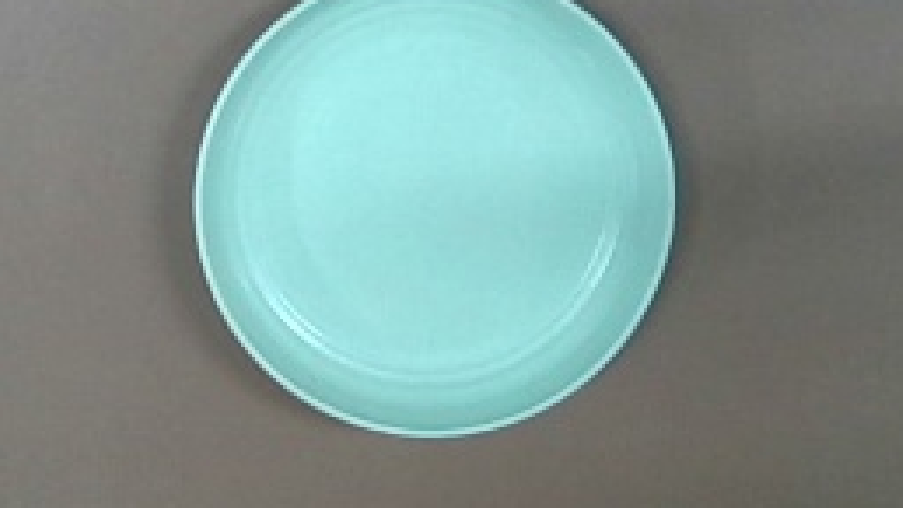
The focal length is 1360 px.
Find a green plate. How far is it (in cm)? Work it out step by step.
Pixel: (435, 155)
Endpoints: (197, 199), (673, 199)
Span in pixels = 673 - 197 = 476 px
Physical span ≈ 19.8 cm
Distance from the camera = focal length * physical span / span in pixels = 1360 * 19.8 / 476 = 56.6 cm
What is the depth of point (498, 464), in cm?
59.9
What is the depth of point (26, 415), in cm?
59.5
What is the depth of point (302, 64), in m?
0.573
